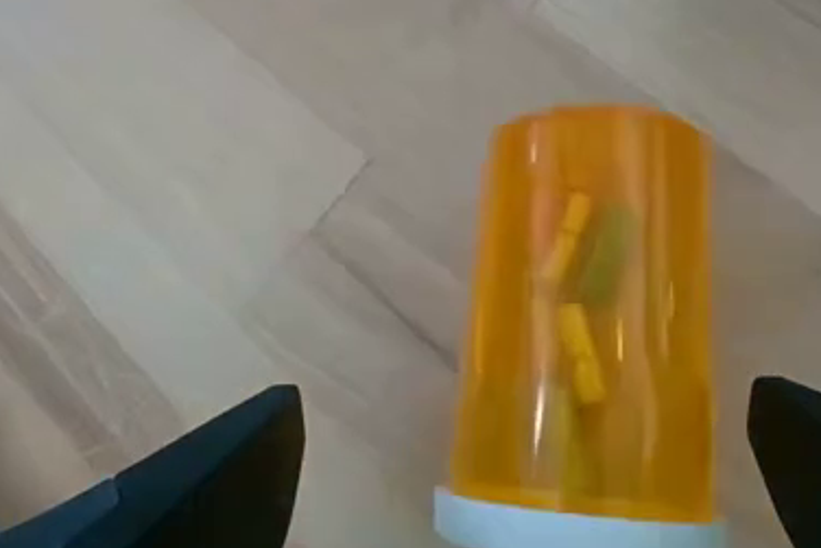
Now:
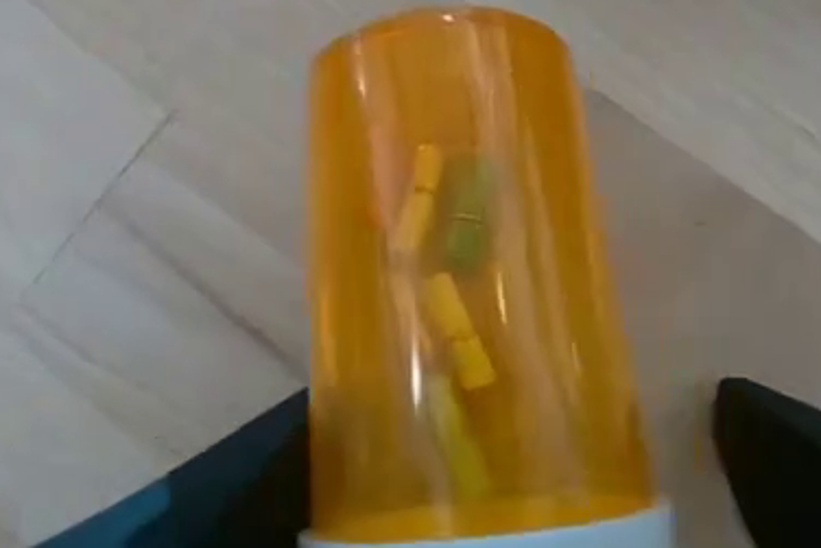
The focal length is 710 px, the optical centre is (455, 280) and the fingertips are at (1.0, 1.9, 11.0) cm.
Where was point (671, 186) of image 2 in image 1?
[784, 239]
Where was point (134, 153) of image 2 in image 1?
[340, 193]
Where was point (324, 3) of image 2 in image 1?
[497, 71]
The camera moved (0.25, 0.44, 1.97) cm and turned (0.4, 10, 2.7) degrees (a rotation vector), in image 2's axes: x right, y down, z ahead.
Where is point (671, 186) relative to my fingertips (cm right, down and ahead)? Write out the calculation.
Same point in image 1: (784, 239)
Lens distortion: small
With the camera's turn undone = (784, 239) rotated by (-0.4, -10, -2.7) degrees = (641, 235)
Shift in y = 235 − 186 = 49 px
Pixels from centre = 235 − 280 = -45 px
Depth = (focal length × move down − pixels from centre × move ahead) ÷ shift = (710 × 0.44 − (-45) × 1.97) ÷ 49 = (312.4 − (-88.65)) ÷ 49 = 401.05 ÷ 49 = 8.2 cm
Right of the camera = (x − centre x) × depth ÷ focal length = (671 − 455) × 8.2 ÷ 710 = 2.5 cm
Down from the camera = (y − centre y) × depth ÷ focal length = (186 − 280) × 8.2 ÷ 710 = -1.1 cm
From the fingertips = (right, down, depth) − fingertips = (2.5, -1.1, 8.2) − (1.0, 1.9, 11.0) = (1.5, -3.0, -2.8) cm
Is that point where the fingertips would close? no
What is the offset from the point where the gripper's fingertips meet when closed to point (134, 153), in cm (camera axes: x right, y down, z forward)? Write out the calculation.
Same point in image 1: (340, 193)
Lens distortion: small
With the camera's turn undone = (340, 193) rotated by (-0.4, -10, -2.7) degrees = (204, 203)
Shift in x = 204 − 134 = 70 px
Pixels from centre = 204 − 455 = -251 px
Depth = (focal length × move right − pixels from centre × move ahead) ÷ shift = (710 × 0.25 − (-251) × 1.97) ÷ 70 = (177.5 − (-494.47)) ÷ 70 = 671.97 ÷ 70 = 9.6 cm
Right of the camera = (x − centre x) × depth ÷ focal length = (134 − 455) × 9.6 ÷ 710 = -4.3 cm
Down from the camera = (y − centre y) × depth ÷ focal length = (153 − 280) × 9.6 ÷ 710 = -1.7 cm
From the fingertips = (right, down, depth) − fingertips = (-4.3, -1.7, 9.6) − (1.0, 1.9, 11.0) = (-5.3, -3.6, -1.4) cm
Is that point where the fingertips would close? no
